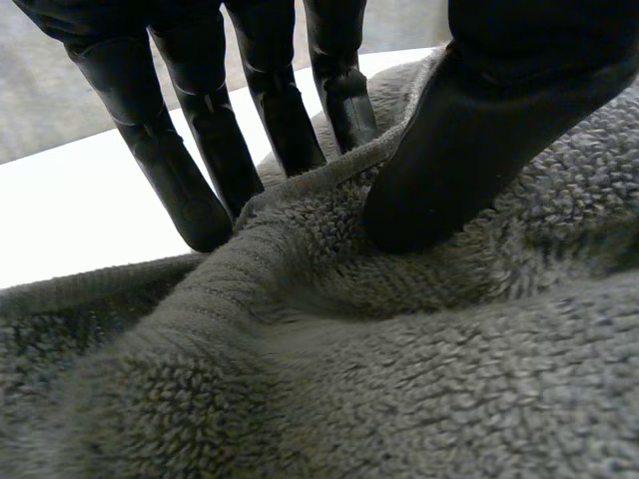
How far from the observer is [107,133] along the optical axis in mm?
527

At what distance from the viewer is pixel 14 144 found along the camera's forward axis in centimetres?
47.3

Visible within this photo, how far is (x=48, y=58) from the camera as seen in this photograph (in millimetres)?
479

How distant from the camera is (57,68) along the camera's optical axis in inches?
19.20

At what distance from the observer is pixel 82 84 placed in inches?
20.13

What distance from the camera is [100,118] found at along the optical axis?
21.08 inches

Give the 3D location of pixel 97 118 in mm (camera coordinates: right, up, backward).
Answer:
(-306, 171, -532)

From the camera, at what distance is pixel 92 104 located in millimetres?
525

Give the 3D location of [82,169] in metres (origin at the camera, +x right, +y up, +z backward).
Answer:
(-0.241, 0.075, -0.394)

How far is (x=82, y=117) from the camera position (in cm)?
51.9

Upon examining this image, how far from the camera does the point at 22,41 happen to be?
1.502ft
